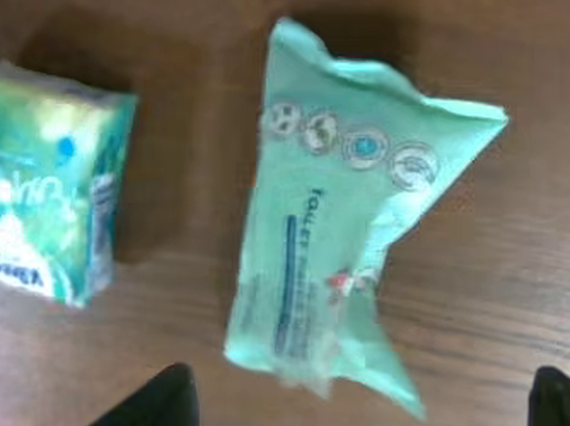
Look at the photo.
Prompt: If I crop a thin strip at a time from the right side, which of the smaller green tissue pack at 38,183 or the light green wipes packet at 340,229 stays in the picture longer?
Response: The smaller green tissue pack

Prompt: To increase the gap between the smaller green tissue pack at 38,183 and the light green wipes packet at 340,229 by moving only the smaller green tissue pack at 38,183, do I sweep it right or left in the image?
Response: Left

